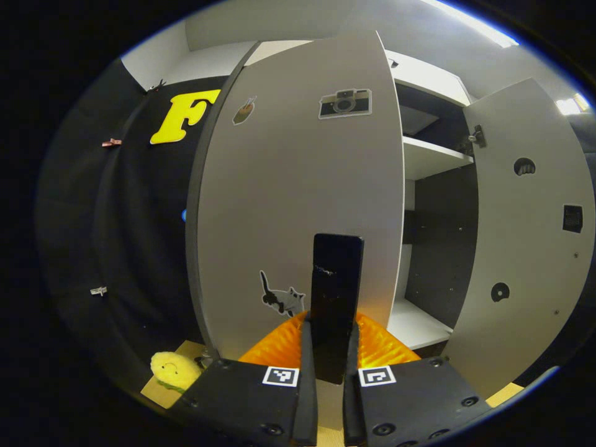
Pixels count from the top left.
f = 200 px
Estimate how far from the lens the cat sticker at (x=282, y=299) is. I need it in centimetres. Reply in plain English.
Its depth is about 14.3 cm.
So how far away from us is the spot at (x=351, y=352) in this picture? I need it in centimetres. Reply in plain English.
About 7.7 cm.
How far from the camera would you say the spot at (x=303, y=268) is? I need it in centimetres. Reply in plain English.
Approximately 14.0 cm.
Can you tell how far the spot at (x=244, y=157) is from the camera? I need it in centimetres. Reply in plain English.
The depth is 14.2 cm.
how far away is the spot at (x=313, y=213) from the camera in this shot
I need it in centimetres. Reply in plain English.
That's 14.0 cm.
